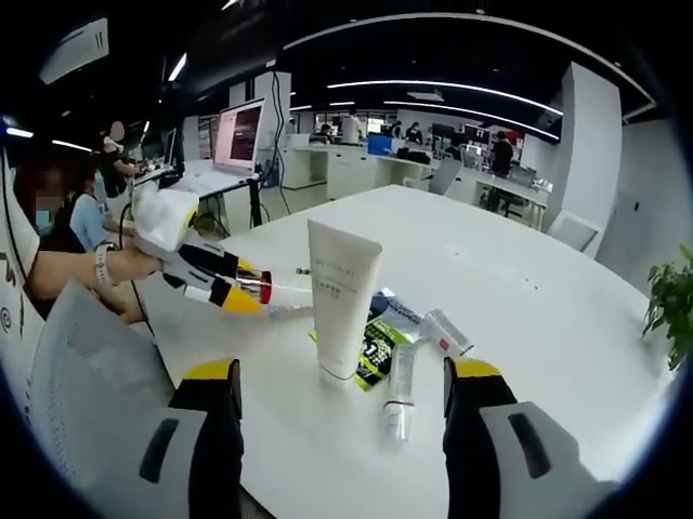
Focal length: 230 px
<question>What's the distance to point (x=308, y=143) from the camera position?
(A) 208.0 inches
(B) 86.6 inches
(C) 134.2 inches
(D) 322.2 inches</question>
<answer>C</answer>
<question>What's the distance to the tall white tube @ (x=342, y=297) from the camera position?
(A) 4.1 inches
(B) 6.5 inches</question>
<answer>B</answer>
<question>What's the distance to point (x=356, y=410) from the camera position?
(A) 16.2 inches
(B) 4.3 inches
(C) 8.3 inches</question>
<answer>C</answer>
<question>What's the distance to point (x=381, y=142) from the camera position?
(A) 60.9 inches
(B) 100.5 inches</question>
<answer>B</answer>
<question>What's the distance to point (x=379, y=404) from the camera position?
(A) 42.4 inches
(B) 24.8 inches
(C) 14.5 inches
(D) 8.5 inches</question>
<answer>D</answer>
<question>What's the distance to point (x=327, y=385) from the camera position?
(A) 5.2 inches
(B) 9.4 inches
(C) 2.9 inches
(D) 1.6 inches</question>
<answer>B</answer>
